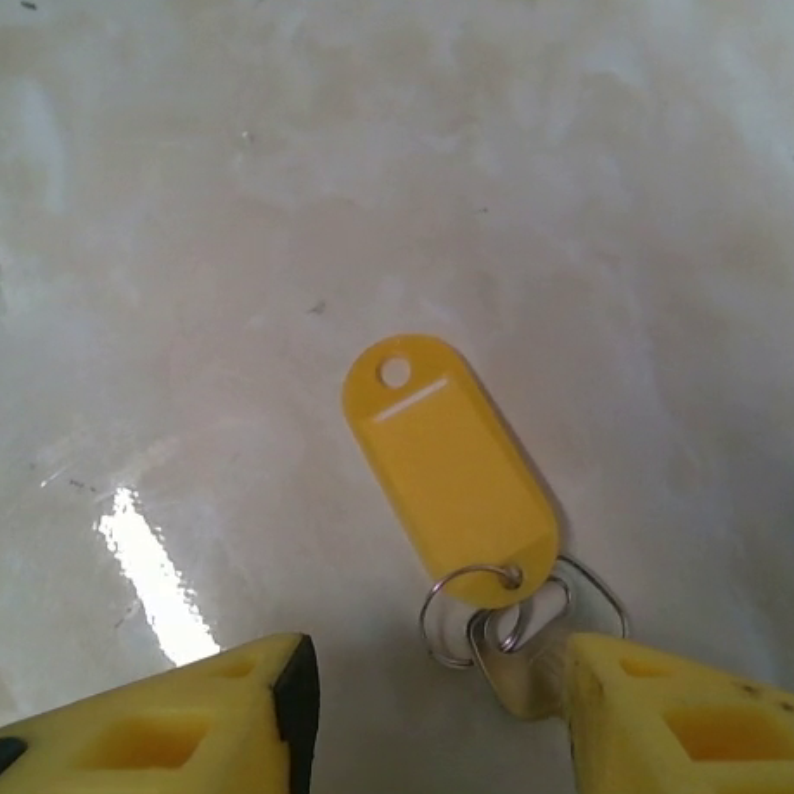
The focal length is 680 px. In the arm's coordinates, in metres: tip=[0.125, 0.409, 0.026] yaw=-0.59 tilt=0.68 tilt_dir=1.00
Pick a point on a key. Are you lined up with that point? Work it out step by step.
Key: at (526, 668)
Going straight down, the gripper lands at: (441, 653)
Error right in the image ≈ 0.013 m
Error up in the image ≈ -0.002 m
Image right, in the arm's axes = (cos(yaw), sin(yaw)) = (cos(-0.59), sin(-0.59)) = (0.831, -0.556)
Image up, in the arm's axes = (-sin(yaw), cos(yaw)) = (0.556, 0.831)
Move = error right * image right + error up * image up = 0.013 * (0.831, -0.556) + (-0.002) * (0.556, 0.831) = (0.010, -0.009) m
Target = tip + move = (0.125, 0.409) + (0.010, -0.009) = (0.135, 0.400) m
Distance to move = sqrt(0.010^2 + (-0.009)^2) = 0.013 m
Lined up (within 0.02 m)? 0.013 < 0.02, so yes
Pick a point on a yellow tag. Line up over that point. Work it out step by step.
Yellow tag: at (445, 457)
Going straight down, the gripper lands at: (441, 653)
Error right in the image ≈ 0.001 m
Error up in the image ≈ 0.031 m
Image right, in the arm's axes = (cos(yaw), sin(yaw)) = (cos(-0.59), sin(-0.59)) = (0.831, -0.556)
Image up, in the arm's axes = (-sin(yaw), cos(yaw)) = (0.556, 0.831)
Move = error right * image right + error up * image up = 0.001 * (0.831, -0.556) + 0.031 * (0.556, 0.831) = (0.018, 0.025) m
Target = tip + move = (0.125, 0.409) + (0.018, 0.025) = (0.143, 0.434) m
Distance to move = sqrt(0.018^2 + 0.025^2) = 0.031 m
Lined up before the move (within 0.02 m)? 0.031 >= 0.02, so no
